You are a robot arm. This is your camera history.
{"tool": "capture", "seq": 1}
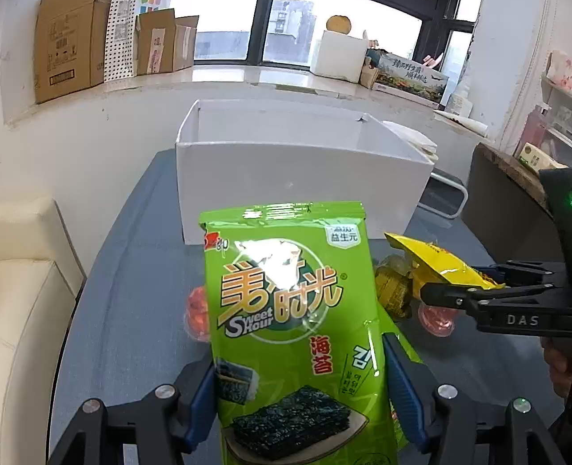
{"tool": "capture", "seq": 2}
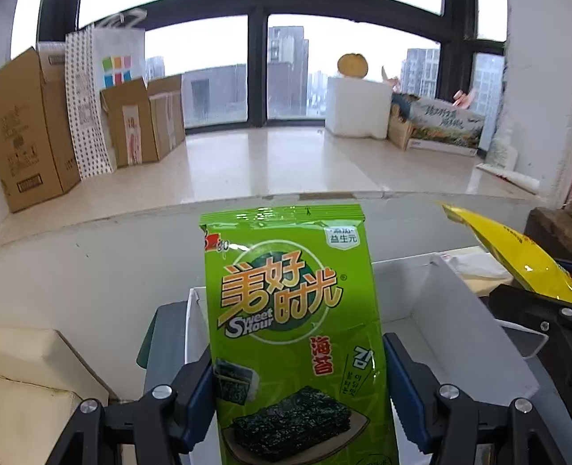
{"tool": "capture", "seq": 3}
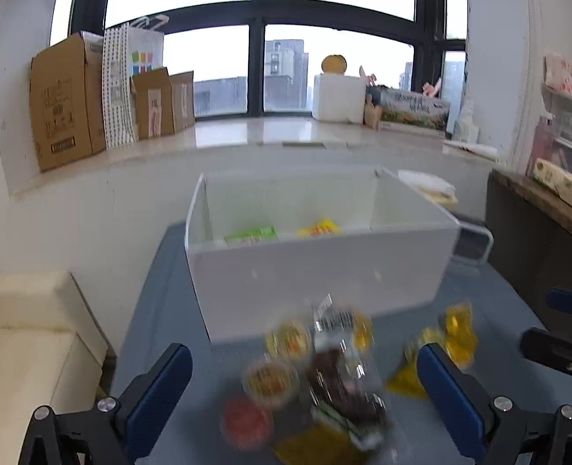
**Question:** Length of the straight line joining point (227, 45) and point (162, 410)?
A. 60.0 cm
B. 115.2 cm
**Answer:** B

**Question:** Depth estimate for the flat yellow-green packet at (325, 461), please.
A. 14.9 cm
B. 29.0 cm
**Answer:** A

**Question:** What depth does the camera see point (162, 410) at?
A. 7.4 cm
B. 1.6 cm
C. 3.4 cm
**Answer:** A

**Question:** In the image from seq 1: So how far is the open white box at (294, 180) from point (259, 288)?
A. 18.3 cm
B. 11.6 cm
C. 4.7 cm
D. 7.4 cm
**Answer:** A

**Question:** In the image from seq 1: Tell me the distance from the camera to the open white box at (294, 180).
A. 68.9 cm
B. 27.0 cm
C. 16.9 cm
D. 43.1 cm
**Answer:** B

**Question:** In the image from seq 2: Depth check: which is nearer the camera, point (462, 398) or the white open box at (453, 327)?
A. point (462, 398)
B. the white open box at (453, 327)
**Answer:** A

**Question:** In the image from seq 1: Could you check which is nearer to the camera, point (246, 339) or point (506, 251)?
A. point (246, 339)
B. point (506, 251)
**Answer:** A

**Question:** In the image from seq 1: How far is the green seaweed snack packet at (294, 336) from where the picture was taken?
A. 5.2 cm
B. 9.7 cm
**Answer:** B

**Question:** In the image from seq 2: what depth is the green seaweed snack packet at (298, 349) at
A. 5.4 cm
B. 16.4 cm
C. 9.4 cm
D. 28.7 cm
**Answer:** C

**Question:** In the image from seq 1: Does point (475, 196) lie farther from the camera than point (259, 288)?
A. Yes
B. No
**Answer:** A

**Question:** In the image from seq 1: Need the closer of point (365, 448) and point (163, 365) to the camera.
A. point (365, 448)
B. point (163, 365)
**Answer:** A

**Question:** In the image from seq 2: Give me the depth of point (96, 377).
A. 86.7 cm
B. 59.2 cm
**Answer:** B

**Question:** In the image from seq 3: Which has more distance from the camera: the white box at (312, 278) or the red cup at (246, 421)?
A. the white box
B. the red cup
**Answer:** A

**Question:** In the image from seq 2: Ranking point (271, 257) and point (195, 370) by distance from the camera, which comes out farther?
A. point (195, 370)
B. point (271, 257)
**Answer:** B

